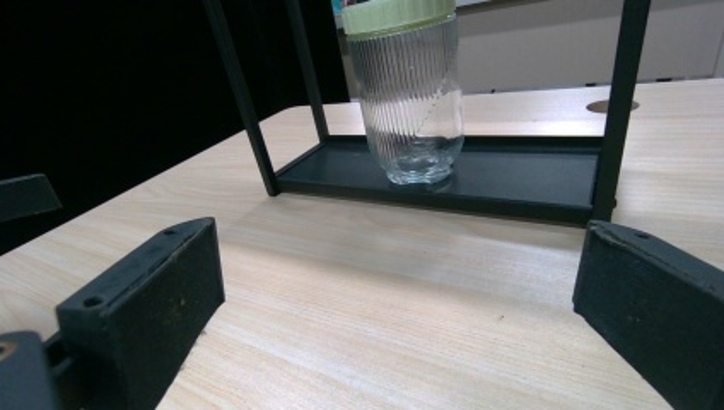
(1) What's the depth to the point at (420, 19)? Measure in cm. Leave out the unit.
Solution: 23.5
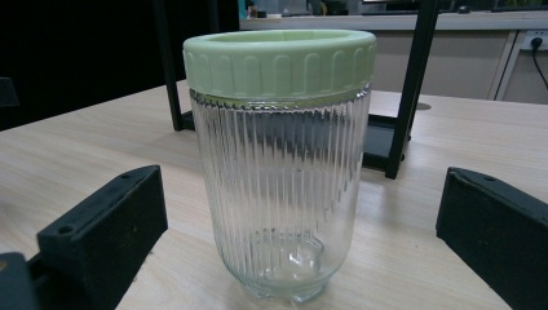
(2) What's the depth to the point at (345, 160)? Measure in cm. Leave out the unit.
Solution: 11.5
